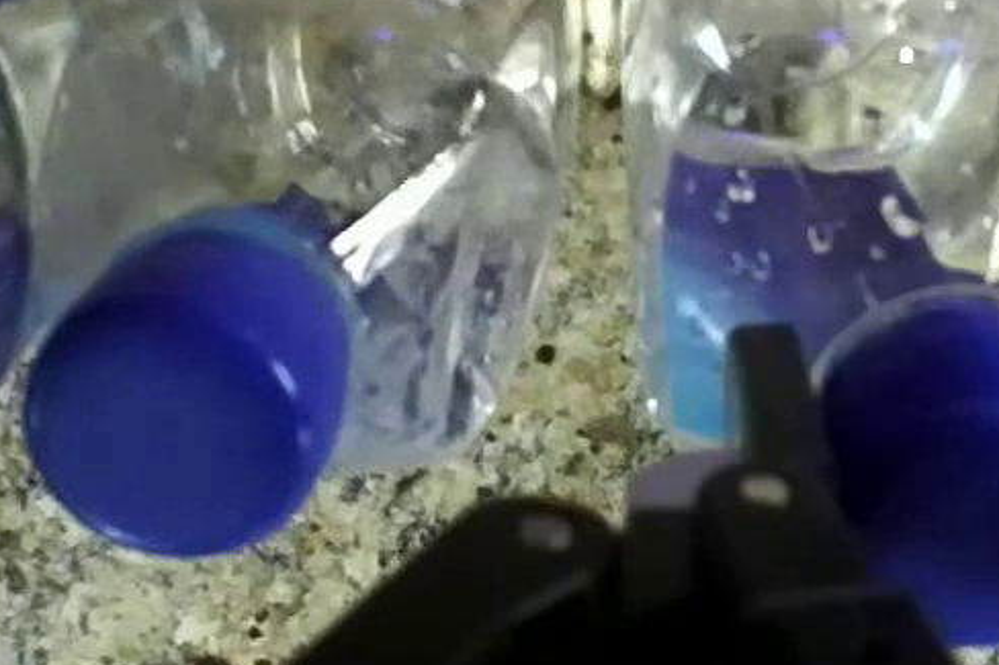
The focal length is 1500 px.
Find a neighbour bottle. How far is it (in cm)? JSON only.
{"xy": [283, 352], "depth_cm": 14.8}
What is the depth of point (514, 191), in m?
0.19
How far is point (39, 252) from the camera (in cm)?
19.5
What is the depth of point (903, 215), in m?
0.18
